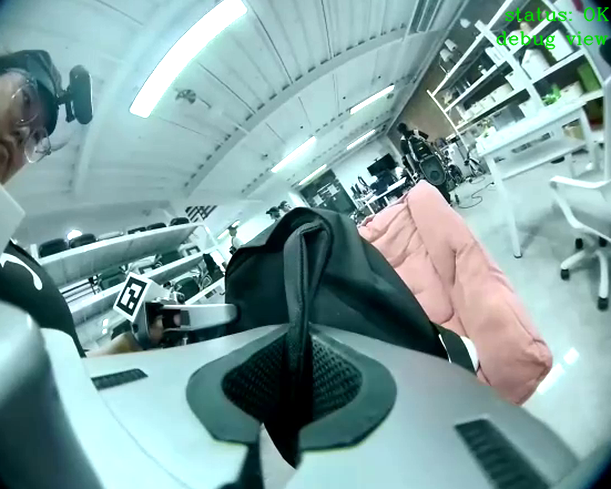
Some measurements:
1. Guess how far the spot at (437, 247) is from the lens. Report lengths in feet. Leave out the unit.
2
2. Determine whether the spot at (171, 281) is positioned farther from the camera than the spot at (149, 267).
yes
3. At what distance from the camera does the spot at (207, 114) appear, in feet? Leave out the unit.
6
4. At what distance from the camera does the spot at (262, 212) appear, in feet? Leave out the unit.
16
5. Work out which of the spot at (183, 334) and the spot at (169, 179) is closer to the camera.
spot at (183, 334)
